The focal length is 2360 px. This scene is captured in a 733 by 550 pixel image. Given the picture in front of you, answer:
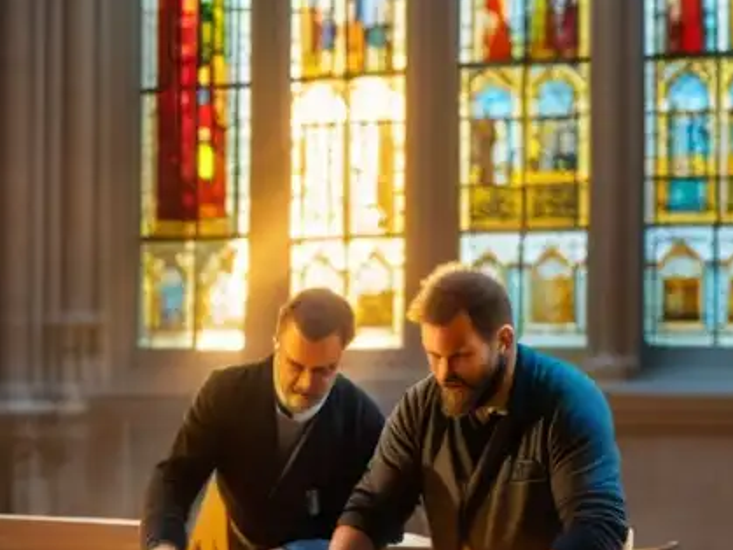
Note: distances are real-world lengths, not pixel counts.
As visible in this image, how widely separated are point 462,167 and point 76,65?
216 centimetres

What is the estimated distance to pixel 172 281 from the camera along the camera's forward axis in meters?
12.7

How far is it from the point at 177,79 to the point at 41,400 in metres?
1.89

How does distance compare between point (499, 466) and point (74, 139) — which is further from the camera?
point (74, 139)

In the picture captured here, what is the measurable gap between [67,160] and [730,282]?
3569mm

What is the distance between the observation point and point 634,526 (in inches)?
437

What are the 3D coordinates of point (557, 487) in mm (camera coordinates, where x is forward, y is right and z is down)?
(4514, 363, 404)

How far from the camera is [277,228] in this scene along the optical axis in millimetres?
12397

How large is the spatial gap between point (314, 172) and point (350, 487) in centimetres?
701

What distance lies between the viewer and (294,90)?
1242cm

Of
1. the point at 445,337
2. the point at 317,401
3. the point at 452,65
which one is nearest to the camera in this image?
the point at 445,337

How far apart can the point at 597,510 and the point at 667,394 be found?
6758mm

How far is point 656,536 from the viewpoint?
11.2 meters

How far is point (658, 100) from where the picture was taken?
38.2 feet

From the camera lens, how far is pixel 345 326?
17.2 ft

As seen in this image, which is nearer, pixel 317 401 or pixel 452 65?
pixel 317 401

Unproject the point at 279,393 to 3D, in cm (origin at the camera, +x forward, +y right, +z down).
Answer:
(540, -20, 27)

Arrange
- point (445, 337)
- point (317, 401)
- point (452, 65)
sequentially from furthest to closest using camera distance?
point (452, 65), point (317, 401), point (445, 337)

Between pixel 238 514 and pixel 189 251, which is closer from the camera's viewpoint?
pixel 238 514

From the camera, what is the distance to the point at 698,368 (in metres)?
11.5

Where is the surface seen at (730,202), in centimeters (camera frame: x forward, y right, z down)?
(1150, 177, -35)

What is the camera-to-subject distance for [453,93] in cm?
1201

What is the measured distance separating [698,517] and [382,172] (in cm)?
244
